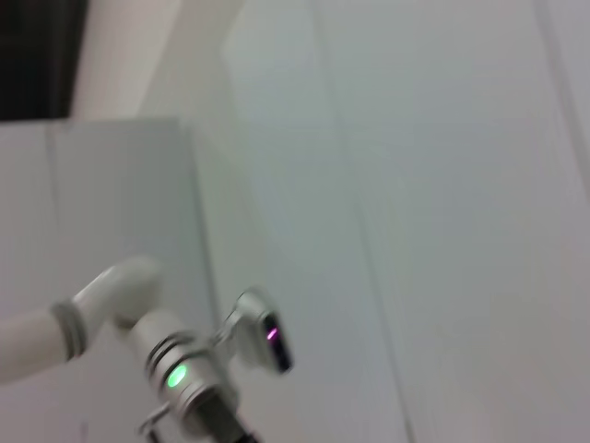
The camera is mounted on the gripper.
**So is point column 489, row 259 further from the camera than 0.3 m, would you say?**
Yes.

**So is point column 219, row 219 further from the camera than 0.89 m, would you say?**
Yes.

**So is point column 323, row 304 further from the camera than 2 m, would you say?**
No.

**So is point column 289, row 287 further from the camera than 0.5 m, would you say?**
Yes.

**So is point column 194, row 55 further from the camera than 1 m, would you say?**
Yes.

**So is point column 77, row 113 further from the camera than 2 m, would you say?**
Yes.

